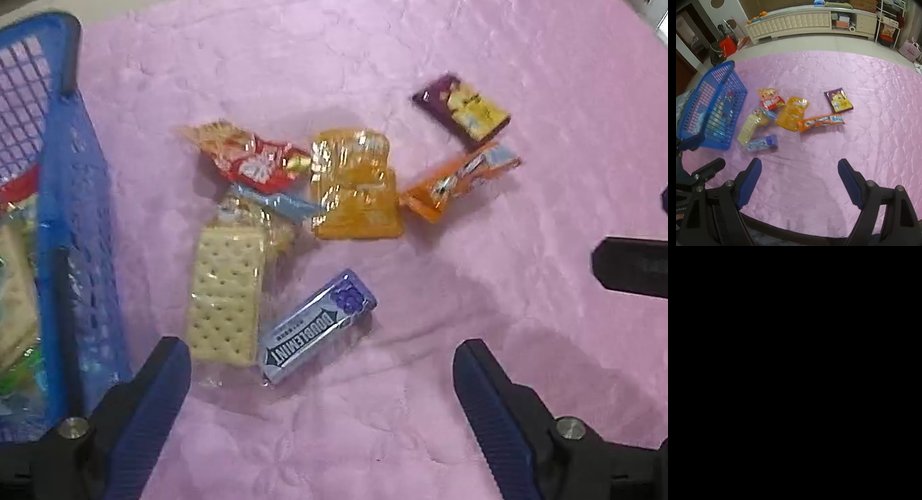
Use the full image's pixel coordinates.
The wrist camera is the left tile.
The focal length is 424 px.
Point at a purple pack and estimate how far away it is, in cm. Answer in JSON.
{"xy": [461, 106], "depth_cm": 31.9}
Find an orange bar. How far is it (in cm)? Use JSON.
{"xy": [461, 177], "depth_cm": 27.6}
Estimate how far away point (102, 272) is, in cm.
21.3
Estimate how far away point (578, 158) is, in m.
0.32
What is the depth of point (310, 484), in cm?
20.4
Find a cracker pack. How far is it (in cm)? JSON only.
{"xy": [225, 294], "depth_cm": 22.3}
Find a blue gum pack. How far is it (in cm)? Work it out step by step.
Pixel: (318, 327)
Opposite edges: (259, 364), (365, 286)
Apparent size = sqrt((365 - 259)^2 + (364 - 286)^2) = 132 px
Physical size: about 7.4 cm
Distance = focal length * physical size / apparent size = 424 * 7.4 / 132 = 23.8 cm
